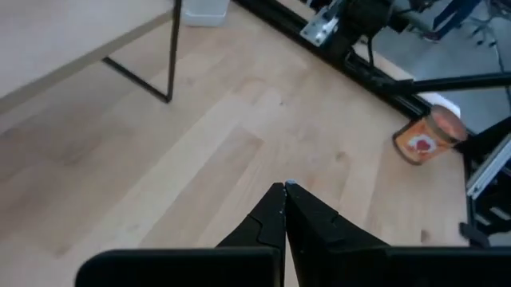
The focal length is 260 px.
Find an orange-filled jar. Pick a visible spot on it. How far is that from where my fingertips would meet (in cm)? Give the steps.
Where the fingertips would meet: pixel (281, 191), depth ≈ 11.0 cm
Orange-filled jar: pixel (429, 135), depth ≈ 43.6 cm
Ahead = object depth - fingertip depth = 43.6 - 11.0 = 32.6 cm
Right of the fingertips ≈ 28.3 cm
Down from the fingertips ≈ -3.8 cm
Straight-line distance = sqrt(ahead^2 + right^2 + down^2) = sqrt(32.6^2 + 28.3^2 + (-3.8)^2) = 43.3 cm
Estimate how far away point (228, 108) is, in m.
0.400
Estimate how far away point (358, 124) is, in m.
0.489
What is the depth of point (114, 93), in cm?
34.4
